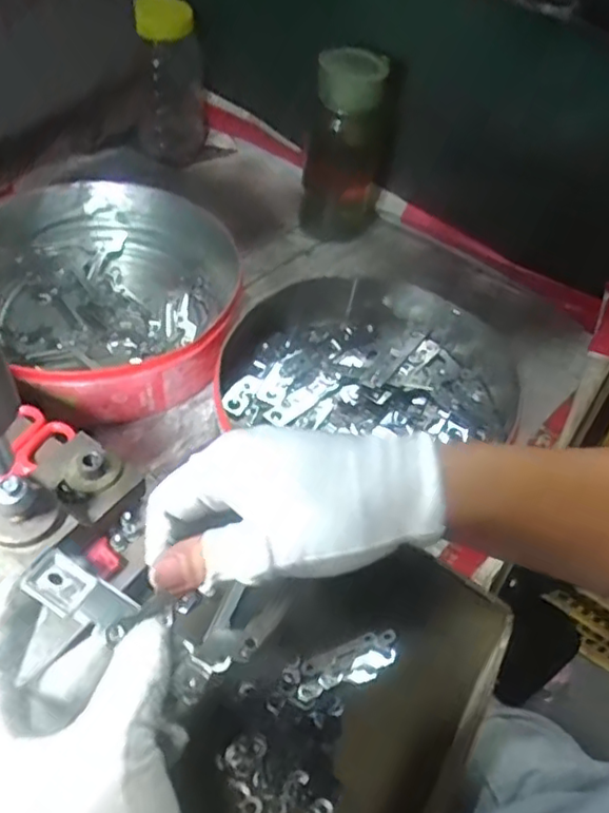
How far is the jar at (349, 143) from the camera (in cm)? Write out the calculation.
Edges: (356, 47), (333, 241)
Real size: about 19.9 cm
Size in the image = sqrt((356 - 333)^2 + (241 - 47)^2) = 195 px
Focal length: about 660 px
Depth = focal length * real size / size in the image = 660 * 19.9 / 195 = 67.4 cm
